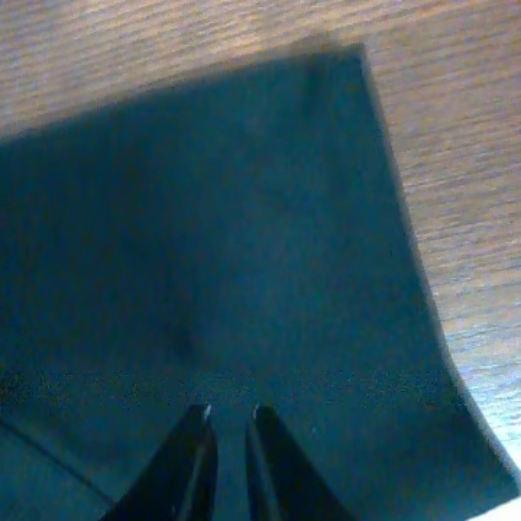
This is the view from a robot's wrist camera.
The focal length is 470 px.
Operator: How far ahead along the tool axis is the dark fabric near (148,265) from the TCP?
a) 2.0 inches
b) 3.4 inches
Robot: a
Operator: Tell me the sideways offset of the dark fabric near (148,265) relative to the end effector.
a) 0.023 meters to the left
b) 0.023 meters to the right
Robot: a
